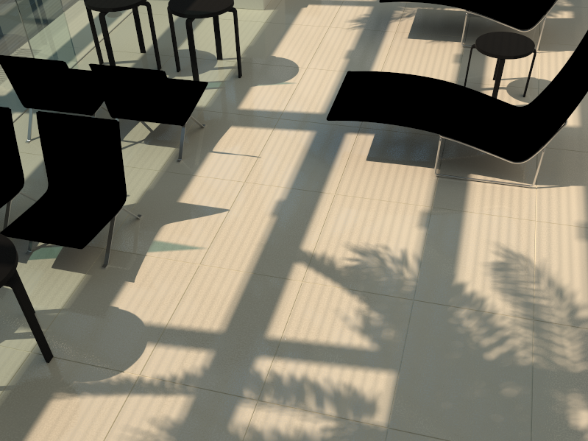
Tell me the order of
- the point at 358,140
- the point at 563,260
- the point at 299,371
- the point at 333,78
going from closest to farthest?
the point at 299,371 → the point at 563,260 → the point at 358,140 → the point at 333,78

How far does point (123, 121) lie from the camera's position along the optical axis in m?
6.73

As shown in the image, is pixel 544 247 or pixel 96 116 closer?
pixel 544 247

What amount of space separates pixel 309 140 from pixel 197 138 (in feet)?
3.58

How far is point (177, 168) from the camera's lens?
237 inches

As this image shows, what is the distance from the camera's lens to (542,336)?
4.31 metres

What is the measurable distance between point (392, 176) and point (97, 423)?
335 centimetres

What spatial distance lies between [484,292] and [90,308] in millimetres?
2860

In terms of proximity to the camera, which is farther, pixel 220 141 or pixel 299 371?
pixel 220 141

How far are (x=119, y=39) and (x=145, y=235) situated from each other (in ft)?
13.0

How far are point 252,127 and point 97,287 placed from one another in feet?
8.24

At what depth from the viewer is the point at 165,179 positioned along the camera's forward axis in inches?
232

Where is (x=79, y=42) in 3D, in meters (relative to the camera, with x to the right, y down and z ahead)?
(-2.51, -2.05, 7.85)

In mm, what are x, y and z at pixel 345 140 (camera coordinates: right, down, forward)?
(486, -739, 6334)

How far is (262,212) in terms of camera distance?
547 centimetres

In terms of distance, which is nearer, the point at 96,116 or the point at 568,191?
the point at 568,191

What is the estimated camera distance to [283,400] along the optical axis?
3.92 m

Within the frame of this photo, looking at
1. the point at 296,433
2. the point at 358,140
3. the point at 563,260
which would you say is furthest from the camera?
the point at 358,140

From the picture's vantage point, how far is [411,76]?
630 centimetres

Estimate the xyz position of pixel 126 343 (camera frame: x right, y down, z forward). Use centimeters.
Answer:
(-116, 84, 432)

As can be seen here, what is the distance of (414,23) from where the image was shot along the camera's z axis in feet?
27.7

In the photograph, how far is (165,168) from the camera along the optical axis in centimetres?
604

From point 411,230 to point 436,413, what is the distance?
5.84ft
